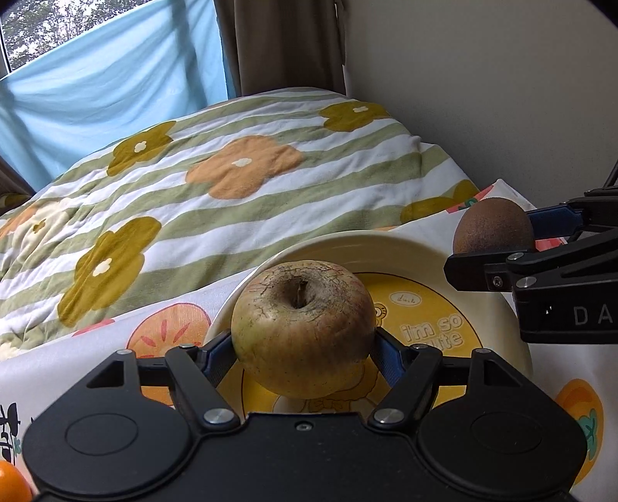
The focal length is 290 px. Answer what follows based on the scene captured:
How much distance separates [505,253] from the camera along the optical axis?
9.8cm

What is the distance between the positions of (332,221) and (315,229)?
1.32 inches

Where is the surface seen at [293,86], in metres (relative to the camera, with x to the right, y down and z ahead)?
(-0.046, -0.830, 1.129)

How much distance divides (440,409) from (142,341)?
0.21 meters

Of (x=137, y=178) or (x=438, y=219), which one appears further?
(x=137, y=178)

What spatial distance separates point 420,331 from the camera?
0.589 ft

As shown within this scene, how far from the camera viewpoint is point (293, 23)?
89.8cm

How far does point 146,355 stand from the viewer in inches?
7.43

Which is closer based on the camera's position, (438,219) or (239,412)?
(239,412)

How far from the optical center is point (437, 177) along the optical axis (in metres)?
0.55

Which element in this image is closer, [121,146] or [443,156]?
[443,156]

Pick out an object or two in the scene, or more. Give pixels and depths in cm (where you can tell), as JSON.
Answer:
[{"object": "apple", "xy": [303, 328], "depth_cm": 11.1}, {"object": "cream bowl", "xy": [386, 247], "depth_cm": 19.9}, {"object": "kiwi", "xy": [493, 228], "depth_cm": 11.7}, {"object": "orange fruit", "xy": [12, 482]}, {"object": "fruit-print cloth", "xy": [77, 359], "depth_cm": 18.7}]

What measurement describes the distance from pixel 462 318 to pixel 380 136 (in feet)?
2.02

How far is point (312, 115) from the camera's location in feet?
2.69

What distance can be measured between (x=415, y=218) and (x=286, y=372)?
1.551 feet

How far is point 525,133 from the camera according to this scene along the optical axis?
0.50 m

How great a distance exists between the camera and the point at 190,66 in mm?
1010

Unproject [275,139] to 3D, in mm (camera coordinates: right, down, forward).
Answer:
(-79, -353, 733)
